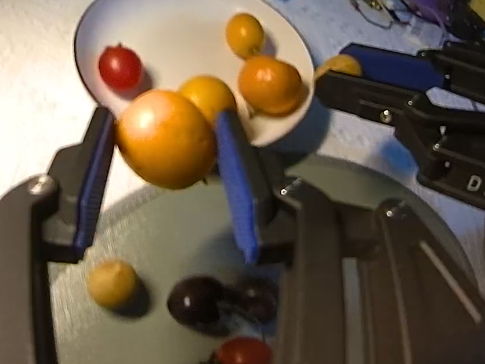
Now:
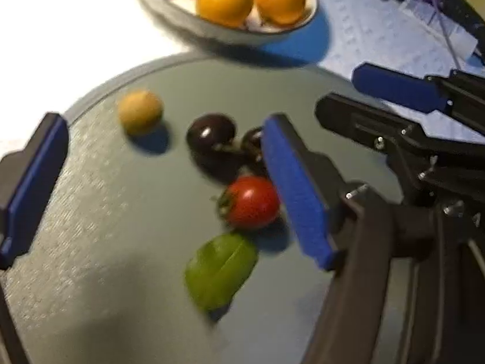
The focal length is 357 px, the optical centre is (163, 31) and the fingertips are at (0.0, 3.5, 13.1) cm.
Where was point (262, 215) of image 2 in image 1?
out of view
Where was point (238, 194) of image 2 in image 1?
[229, 359]
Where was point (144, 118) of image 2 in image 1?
[117, 298]
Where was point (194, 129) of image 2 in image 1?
[175, 297]
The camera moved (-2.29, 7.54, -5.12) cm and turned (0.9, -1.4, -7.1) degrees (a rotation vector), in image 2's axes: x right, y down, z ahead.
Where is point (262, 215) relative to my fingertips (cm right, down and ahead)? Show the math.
Same point in image 1: out of view, so can't triangulate
Estimated depth ≈ 14.3 cm
Right of the camera ≈ 4.5 cm
Down from the camera ≈ 8.4 cm
From the fingertips = (right, down, depth) - fingertips = (4.5, 8.4, 14.3) - (0.0, 3.5, 13.1) = (4.5, 4.9, 1.2) cm
Would the fingertips close on that exact spot? no
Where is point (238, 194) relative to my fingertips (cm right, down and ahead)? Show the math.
Same point in image 1: (229, 359)
Lens distortion: too large to triangulate
Estimated depth ≈ 14.9 cm
Right of the camera ≈ 3.5 cm
Down from the camera ≈ 7.5 cm
From the fingertips = (right, down, depth) - fingertips = (3.5, 7.5, 14.9) - (0.0, 3.5, 13.1) = (3.5, 4.0, 1.8) cm
Would the fingertips close on that exact spot? no
